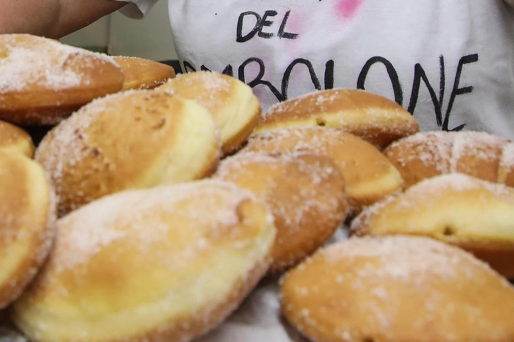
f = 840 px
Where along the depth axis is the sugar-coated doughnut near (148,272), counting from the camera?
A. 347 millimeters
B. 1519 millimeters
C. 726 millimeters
A.
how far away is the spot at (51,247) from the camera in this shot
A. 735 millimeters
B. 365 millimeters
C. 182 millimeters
B.
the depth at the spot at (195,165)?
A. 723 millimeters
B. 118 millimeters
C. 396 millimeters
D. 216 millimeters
C.
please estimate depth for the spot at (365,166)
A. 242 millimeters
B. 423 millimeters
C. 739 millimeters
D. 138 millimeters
B.
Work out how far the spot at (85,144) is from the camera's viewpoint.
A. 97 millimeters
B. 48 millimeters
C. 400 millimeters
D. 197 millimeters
C.
